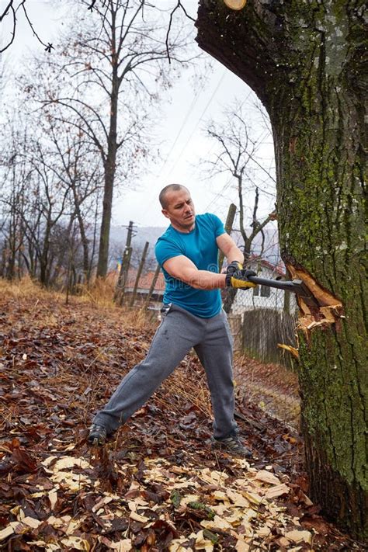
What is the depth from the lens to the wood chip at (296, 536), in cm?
197.9
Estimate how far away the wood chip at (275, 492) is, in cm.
235.9
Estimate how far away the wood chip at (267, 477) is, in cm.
254.9
